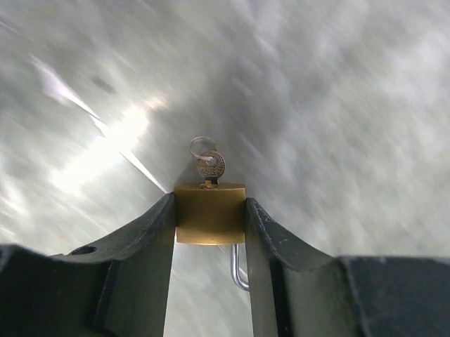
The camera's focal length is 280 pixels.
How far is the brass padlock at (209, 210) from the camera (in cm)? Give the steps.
Real span ~ 4.8 cm
Opposite edges: (209, 151), (209, 244)
Span in pixels = 244 - 151 = 93 px
Distance from the camera = focal length * real span / span in pixels = 280 * 4.8 / 93 = 14.5 cm
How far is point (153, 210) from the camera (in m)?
0.12
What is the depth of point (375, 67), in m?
0.14
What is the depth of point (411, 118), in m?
0.15
